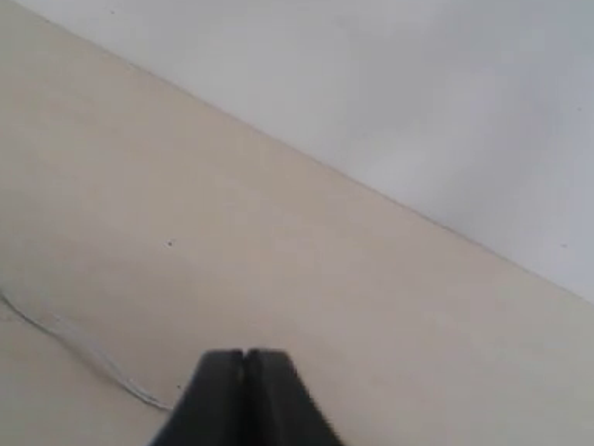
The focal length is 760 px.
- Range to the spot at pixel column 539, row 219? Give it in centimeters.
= 77.7
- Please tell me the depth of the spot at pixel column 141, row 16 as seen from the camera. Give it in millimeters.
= 643
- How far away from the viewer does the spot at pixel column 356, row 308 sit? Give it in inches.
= 22.0
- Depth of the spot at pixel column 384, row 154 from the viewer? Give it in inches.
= 28.7
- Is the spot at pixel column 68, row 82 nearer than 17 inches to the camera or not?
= no
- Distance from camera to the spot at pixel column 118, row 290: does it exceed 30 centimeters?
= yes
